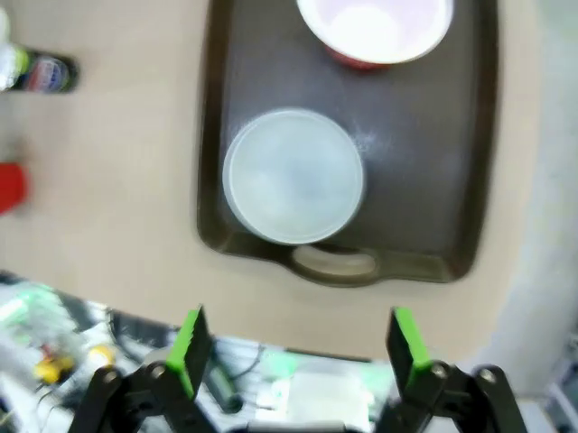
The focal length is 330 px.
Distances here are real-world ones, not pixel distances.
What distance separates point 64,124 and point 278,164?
286 millimetres

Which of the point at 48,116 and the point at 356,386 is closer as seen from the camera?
the point at 48,116

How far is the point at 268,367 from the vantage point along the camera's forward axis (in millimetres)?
560

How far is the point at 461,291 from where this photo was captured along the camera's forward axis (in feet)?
1.11

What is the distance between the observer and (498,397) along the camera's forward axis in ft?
0.24

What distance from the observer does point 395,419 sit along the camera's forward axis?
74 millimetres

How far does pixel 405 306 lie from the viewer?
350 millimetres

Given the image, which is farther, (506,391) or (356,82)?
(356,82)

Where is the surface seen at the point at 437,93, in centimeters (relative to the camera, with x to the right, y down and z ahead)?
(14.1, -12.8, 28.4)

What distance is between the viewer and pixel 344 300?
0.36m

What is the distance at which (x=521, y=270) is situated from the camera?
1184 mm

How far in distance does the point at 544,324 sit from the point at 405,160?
1.58m

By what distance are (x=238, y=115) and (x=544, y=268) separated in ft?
4.91

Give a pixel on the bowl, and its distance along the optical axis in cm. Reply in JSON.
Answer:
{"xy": [293, 176], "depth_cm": 31.7}

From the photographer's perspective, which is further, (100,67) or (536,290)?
(536,290)

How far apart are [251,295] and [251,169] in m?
0.15

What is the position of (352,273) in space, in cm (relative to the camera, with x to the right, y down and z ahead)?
(5.9, 5.0, 32.1)

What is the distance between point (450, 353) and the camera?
36.2 centimetres
